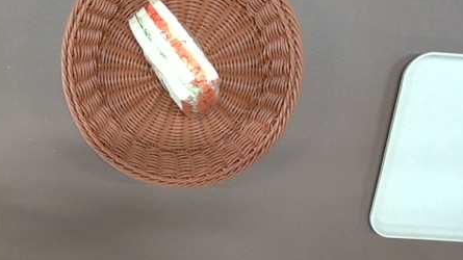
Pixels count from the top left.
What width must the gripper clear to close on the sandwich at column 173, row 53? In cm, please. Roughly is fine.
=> 5 centimeters.
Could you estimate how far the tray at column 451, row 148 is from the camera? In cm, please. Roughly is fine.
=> 57 centimeters.
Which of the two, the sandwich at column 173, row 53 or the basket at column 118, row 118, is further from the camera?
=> The basket.
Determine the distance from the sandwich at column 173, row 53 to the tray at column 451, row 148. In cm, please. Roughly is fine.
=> 43 centimeters.
